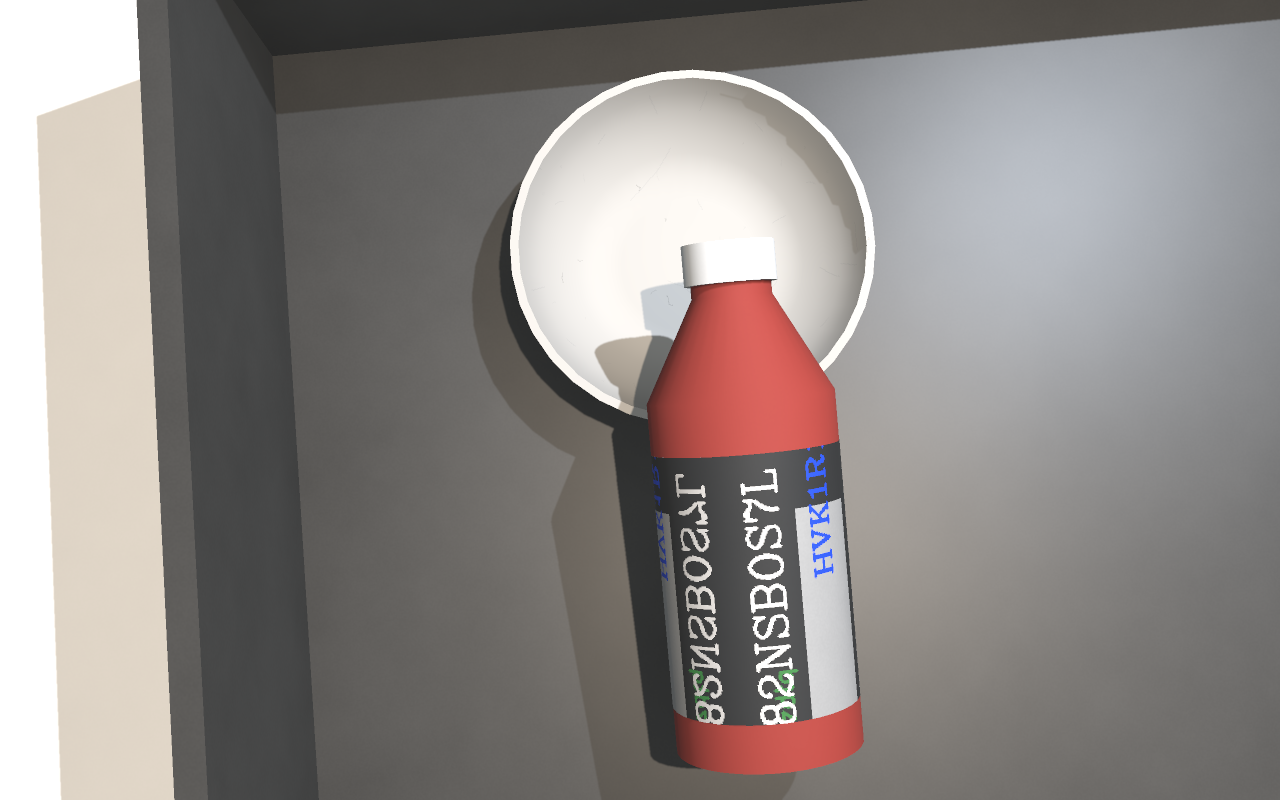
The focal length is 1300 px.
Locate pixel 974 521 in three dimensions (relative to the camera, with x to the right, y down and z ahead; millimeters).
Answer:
(123, 45, 478)

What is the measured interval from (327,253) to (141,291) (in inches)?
2.85

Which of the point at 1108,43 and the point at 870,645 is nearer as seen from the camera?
the point at 870,645

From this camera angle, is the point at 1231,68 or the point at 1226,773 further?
the point at 1231,68

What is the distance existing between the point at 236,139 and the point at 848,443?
0.242m

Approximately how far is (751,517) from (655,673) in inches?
4.22

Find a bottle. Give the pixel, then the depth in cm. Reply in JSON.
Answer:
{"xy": [752, 528], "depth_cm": 38.9}

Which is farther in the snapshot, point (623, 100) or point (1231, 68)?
point (1231, 68)

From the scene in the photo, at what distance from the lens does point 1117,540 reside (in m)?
0.477

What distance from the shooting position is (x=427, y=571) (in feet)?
1.561

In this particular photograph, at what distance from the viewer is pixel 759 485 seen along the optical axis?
1.276 ft

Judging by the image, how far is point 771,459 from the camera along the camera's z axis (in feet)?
1.277

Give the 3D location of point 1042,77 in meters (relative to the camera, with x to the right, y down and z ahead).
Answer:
(0.155, -0.124, 0.502)

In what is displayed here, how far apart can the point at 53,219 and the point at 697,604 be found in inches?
11.53

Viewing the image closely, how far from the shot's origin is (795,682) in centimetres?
39.2

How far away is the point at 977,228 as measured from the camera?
19.42 inches

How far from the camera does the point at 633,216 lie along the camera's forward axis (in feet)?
1.608

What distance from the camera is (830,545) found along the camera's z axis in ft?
1.310
